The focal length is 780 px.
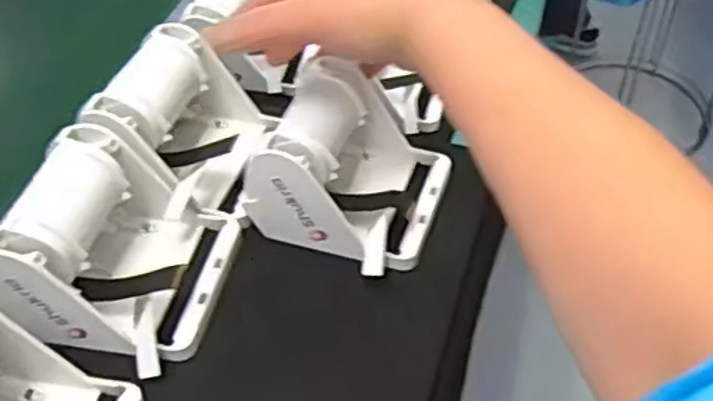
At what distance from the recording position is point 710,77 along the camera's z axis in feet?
5.719

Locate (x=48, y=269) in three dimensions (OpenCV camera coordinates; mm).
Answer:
(-143, 31, 396)

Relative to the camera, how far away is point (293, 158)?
0.421m

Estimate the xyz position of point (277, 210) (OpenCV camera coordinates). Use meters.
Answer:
(-0.042, 0.005, 0.452)

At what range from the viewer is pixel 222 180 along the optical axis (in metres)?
0.504

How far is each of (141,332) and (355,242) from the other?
120 millimetres

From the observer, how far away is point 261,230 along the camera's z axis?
47.1 cm

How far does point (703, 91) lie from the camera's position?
1.745m

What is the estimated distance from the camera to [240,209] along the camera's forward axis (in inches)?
18.75

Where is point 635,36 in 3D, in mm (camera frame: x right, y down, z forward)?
(690, -403, 1839)

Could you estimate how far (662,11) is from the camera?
5.834 feet

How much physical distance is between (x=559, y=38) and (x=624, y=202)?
62.54 inches

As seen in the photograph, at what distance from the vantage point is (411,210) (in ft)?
1.538

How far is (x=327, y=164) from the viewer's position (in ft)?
1.440
